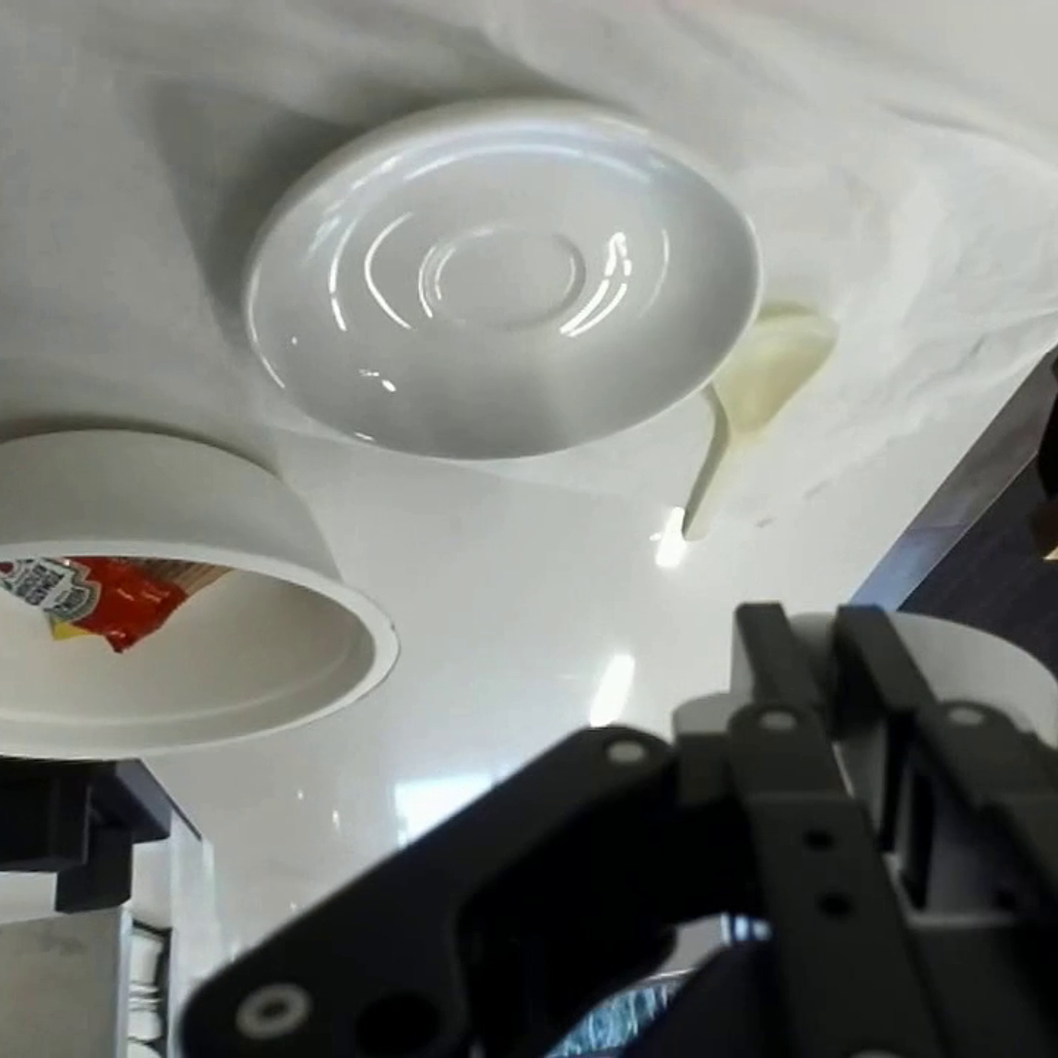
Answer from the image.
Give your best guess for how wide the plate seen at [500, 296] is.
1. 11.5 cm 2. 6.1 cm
1
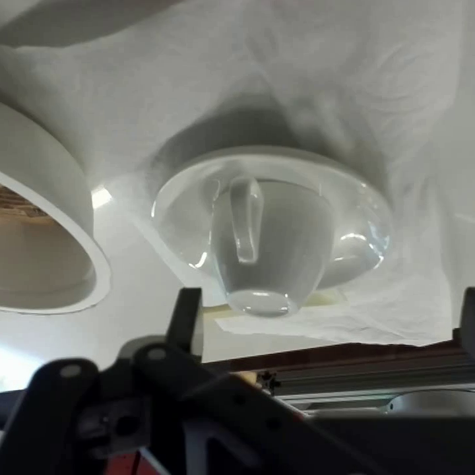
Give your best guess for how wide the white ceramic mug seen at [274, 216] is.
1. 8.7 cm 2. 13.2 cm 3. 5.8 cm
3
